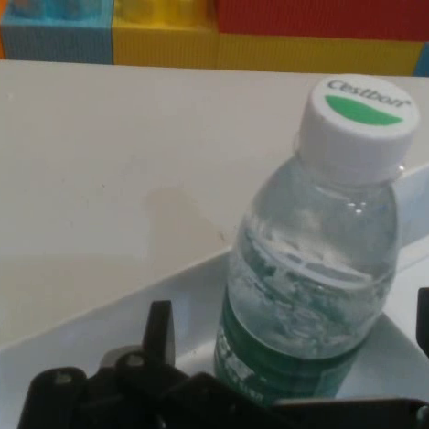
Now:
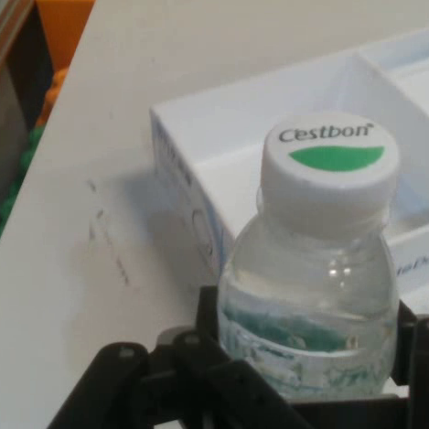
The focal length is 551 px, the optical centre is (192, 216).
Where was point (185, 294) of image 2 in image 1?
out of view
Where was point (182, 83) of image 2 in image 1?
[14, 251]
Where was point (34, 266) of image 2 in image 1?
out of view
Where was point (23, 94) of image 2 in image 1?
out of view
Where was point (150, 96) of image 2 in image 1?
out of view
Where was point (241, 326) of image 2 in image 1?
moved
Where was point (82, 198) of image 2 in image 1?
out of view
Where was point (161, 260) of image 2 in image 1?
out of view
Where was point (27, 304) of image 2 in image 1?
out of view
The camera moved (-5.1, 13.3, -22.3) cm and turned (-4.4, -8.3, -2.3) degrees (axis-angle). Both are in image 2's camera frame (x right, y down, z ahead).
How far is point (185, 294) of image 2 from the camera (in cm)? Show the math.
Match in image 1: out of view, so can't triangulate
Depth by eye ≈ 42.0 cm
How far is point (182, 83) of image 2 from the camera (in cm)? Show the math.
Match in image 1: (14, 251)
Lens distortion: small
Without the rotation = (14, 251) rotated by (4.4, 8.3, 2.3) degrees = (99, 203)
Shift in y = 203 - 83 = 120 px
Pixels from centre = 203 - 216 = -13 px
Depth = (focal length × move down - pixels from centre × move ahead) / shift = (551 × 13.3 - (-13) × (-22.3)) / 120 = (7328.3 - 289.9) / 120 = 7038.4 / 120 = 58.7 cm
